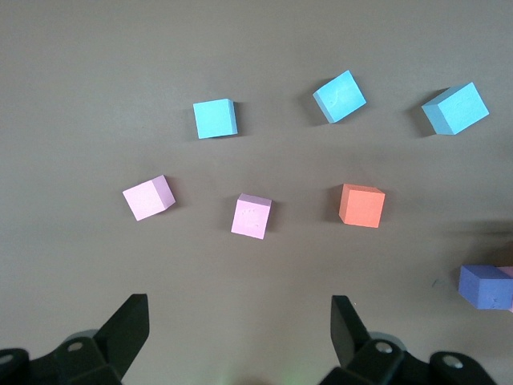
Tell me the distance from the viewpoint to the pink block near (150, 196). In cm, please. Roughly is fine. 56 centimetres
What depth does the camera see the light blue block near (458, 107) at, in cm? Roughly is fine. 49 centimetres
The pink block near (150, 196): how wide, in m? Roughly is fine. 0.08 metres
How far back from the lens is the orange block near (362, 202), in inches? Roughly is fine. 21 inches
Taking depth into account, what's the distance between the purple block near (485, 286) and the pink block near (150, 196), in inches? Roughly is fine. 25 inches
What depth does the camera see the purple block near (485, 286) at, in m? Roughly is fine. 0.55 metres
